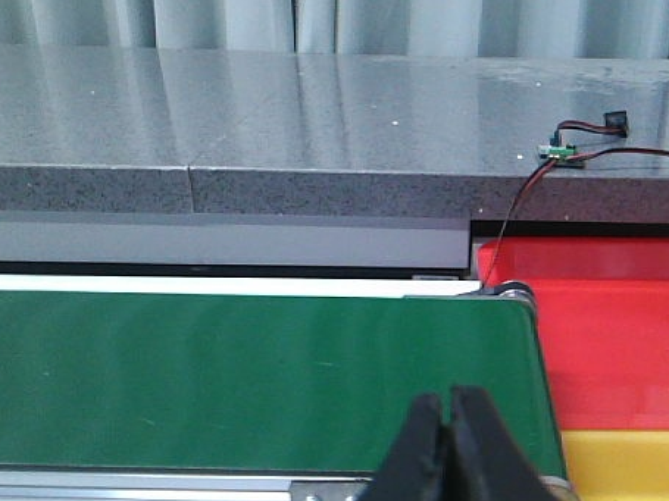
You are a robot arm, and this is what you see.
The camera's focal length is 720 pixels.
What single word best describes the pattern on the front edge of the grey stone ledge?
Speckled
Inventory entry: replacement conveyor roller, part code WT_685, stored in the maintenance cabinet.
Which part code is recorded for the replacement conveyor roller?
The recorded part code is WT_685.
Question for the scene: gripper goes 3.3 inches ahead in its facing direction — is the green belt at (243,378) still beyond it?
Yes.
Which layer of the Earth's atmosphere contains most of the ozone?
The stratosphere
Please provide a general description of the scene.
A flat green surface resembling a conveyor belt lies in front of a grey stone ledge, with red and yellow surfaces to its right. A small green circuit board with dark and reddish wires rests on the ledge, and a blurred dark shape appears at the bottom of the view.
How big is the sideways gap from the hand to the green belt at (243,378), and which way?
3.9 inches to the left.
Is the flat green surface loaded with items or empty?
It appears empty.
